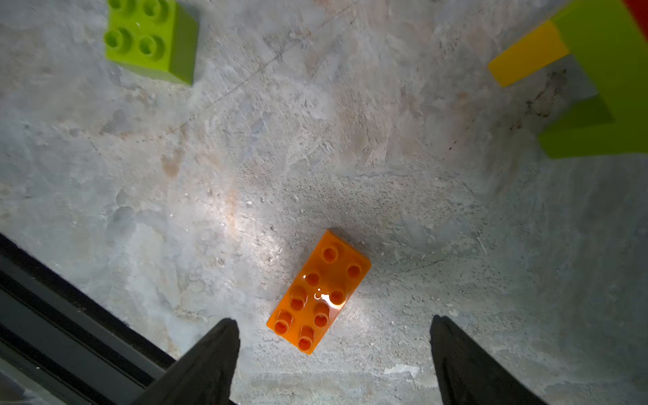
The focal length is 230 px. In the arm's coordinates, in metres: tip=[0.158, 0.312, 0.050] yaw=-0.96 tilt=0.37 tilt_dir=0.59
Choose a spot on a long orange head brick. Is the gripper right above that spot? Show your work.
Long orange head brick: pixel (336, 267)
Where the gripper would land: (331, 291)
Error right in the picture ≈ 0.004 m
Error up in the picture ≈ 0.012 m
Picture right, in the arm's axes = (cos(yaw), sin(yaw)) = (cos(-0.96), sin(-0.96)) = (0.574, -0.819)
Picture up, in the arm's axes = (-sin(yaw), cos(yaw)) = (0.819, 0.574)
Move = error right · picture right + error up · picture up = 0.004 · (0.574, -0.819) + 0.012 · (0.819, 0.574) = (0.012, 0.004) m
New position = tip + move = (0.158, 0.312) + (0.012, 0.004) = (0.170, 0.316) m
Distance to move = √(0.012² + 0.004²) = 0.013 m
Lined up (within 0.02 m)? 0.013 < 0.02, so yes
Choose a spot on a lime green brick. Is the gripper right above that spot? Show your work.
Lime green brick: pixel (152, 34)
Where the gripper would land: (331, 291)
Error right in the picture ≈ -0.087 m
Error up in the picture ≈ 0.123 m
Picture right, in the arm's axes = (cos(yaw), sin(yaw)) = (cos(-0.96), sin(-0.96)) = (0.574, -0.819)
Picture up, in the arm's axes = (-sin(yaw), cos(yaw)) = (0.819, 0.574)
Move = error right · picture right + error up · picture up = -0.087 · (0.574, -0.819) + 0.123 · (0.819, 0.574) = (0.051, 0.142) m
New position = tip + move = (0.158, 0.312) + (0.051, 0.142) = (0.209, 0.454) m
Distance to move = √(0.051² + 0.142²) = 0.151 m
Lined up (within 0.02 m)? 0.151 ≥ 0.02, so no
